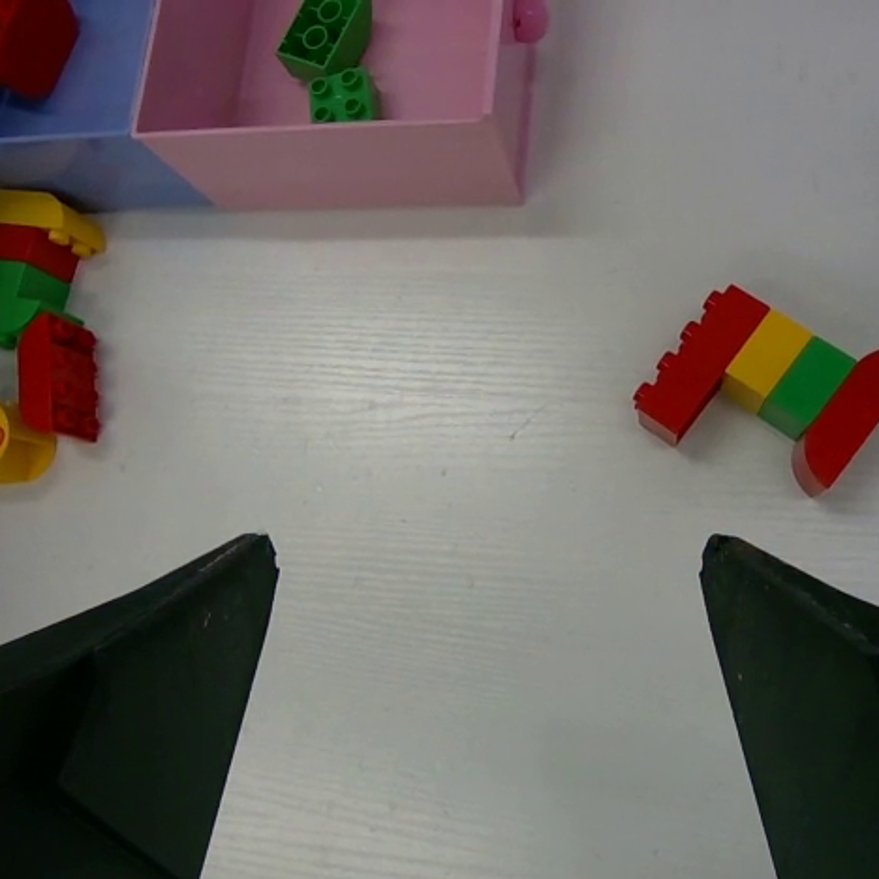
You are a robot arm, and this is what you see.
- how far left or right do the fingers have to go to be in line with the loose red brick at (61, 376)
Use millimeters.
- Left by 213 millimeters
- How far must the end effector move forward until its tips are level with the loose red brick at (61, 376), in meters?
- 0.185 meters
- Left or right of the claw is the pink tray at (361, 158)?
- Left
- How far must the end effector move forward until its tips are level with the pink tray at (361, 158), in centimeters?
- 22.9 centimeters
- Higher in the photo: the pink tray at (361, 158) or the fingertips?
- The pink tray at (361, 158)
